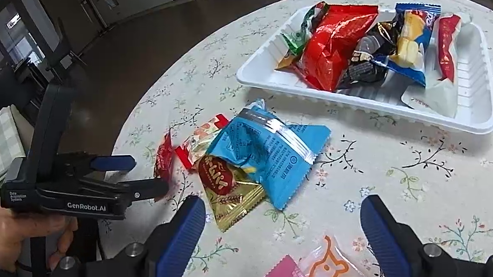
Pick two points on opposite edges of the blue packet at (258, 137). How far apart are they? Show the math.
Real size ≈ 7.5 cm
Edges: (232, 119), (307, 171)
Size in the image = √((307 − 232)² + (171 − 119)²) = 91 px
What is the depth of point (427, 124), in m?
0.20
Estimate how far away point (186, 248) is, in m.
0.09
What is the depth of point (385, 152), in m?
0.20
